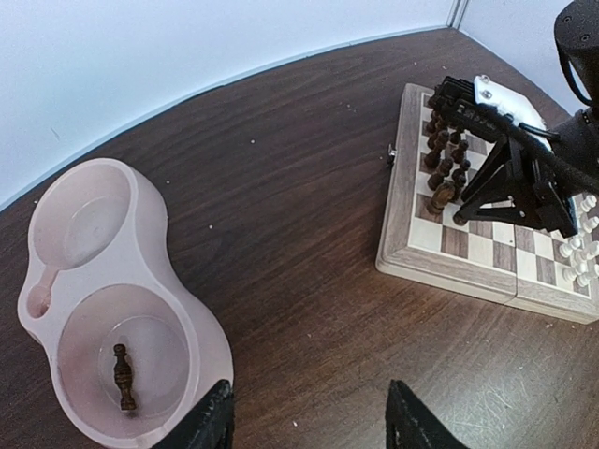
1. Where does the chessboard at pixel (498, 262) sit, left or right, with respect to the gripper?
right
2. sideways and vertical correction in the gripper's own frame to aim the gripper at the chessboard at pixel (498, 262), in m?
right: 0.186 meters, down: 0.052 meters
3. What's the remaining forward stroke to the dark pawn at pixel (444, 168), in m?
0.224 meters
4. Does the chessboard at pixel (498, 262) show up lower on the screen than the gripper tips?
no
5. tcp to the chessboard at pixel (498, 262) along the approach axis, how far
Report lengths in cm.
17.6 centimeters
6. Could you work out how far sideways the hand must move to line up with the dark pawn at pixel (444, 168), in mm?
right: 130 millimeters
